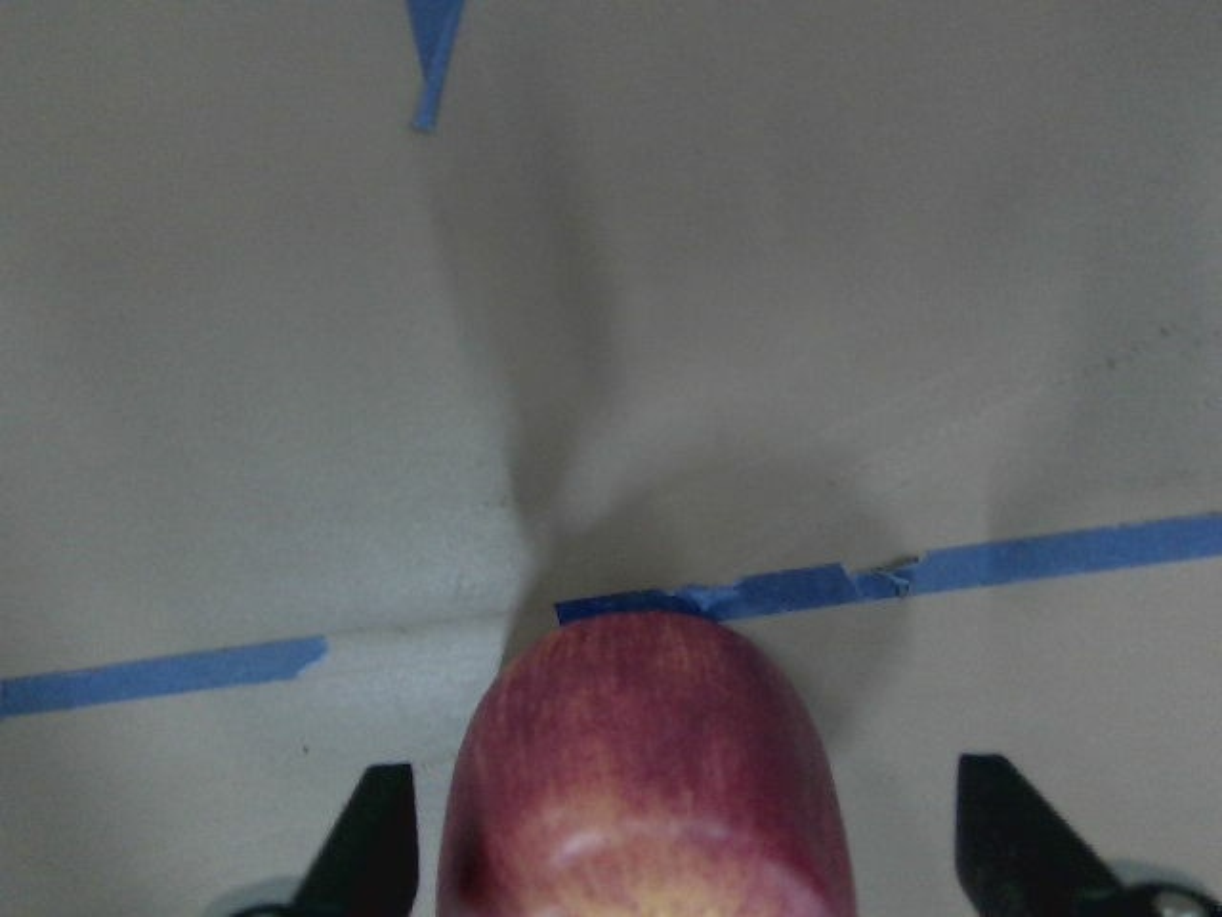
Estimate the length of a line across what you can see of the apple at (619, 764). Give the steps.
Physical span ≈ 6.9 cm
Opposite edges: (455, 764), (827, 764)
Span in the image = 827 - 455 = 372 px
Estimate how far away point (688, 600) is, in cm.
18.2
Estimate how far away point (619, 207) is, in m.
0.153
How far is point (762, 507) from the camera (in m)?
0.173
